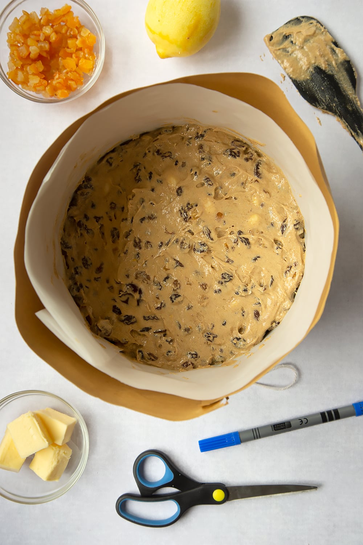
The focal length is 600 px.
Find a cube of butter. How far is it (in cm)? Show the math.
Position in the image: (29, 434)
Endpoints: (20, 415), (36, 451)
Size in the image = √((36 - 20)² + (451 - 415)²) = 39 px
Actual size ≈ 3.4 cm
Depth = focal length · actual size / size in the image = 600 · 3.4 / 39 = 52.3 cm
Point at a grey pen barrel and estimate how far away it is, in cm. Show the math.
Position in the image: (296, 423)
Endpoints: (240, 437), (354, 409)
Size in the image = √((354 - 240)² + (437 - 409)²) = 117 px
Actual size ≈ 10.1 cm
Depth = focal length · actual size / size in the image = 600 · 10.1 / 117 = 51.8 cm
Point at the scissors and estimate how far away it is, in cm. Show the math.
Position in the image: (189, 491)
Endpoints: (117, 499), (317, 488)
Size in the image = √((317 - 117)² + (499 - 488)²) = 200 px
Actual size ≈ 17.3 cm
Depth = focal length · actual size / size in the image = 600 · 17.3 / 200 = 51.9 cm
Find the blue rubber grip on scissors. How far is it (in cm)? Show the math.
Position in the image: (141, 519)
Endpoints: (116, 505), (179, 516)
Size in the image = √((179 - 116)² + (516 - 505)²) = 64 px
Actual size ≈ 5.6 cm
Depth = focal length · actual size / size in the image = 600 · 5.6 / 64 = 52.5 cm
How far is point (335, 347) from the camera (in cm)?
51.9
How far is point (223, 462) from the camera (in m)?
0.526
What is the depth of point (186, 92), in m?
0.412
